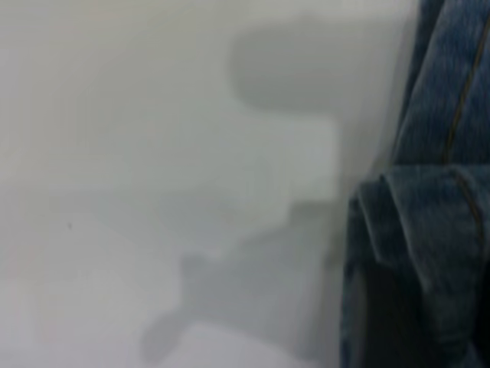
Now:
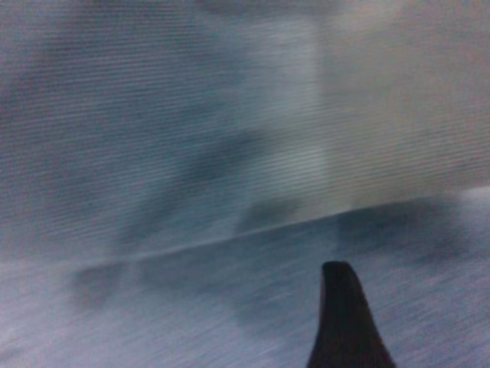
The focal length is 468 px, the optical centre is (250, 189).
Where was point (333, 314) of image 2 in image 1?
on the gripper
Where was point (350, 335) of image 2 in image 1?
on the gripper
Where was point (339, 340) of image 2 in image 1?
on the gripper
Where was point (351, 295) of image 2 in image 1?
on the gripper
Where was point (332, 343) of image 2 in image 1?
on the gripper
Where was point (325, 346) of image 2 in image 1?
on the gripper
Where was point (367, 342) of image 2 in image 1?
on the gripper
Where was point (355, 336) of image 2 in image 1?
on the gripper
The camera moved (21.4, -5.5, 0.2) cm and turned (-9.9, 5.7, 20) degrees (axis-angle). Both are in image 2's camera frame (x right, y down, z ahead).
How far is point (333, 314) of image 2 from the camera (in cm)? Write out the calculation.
Same point in image 1: it moves with the camera, so can't triangulate
Depth by eye ≈ 9.8 cm
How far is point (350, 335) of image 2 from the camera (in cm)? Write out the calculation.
Same point in image 1: it moves with the camera, so can't triangulate
Depth by eye ≈ 9.1 cm
